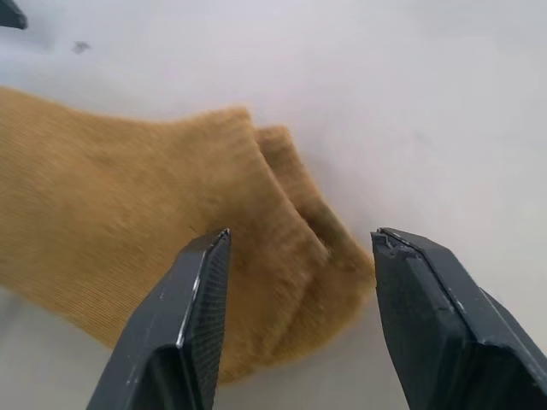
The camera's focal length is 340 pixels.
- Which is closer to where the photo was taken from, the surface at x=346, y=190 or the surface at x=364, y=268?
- the surface at x=364, y=268
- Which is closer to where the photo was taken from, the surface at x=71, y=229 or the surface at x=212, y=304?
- the surface at x=212, y=304
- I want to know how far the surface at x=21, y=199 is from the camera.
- approximately 10.9 centimetres
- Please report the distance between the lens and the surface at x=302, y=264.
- approximately 9.7 centimetres
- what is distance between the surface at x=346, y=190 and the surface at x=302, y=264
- approximately 4.5 centimetres
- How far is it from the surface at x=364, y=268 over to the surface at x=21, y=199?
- approximately 11.2 centimetres
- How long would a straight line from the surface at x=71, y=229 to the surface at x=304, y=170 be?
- approximately 7.7 centimetres
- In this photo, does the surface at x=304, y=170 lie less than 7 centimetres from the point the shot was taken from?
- nope
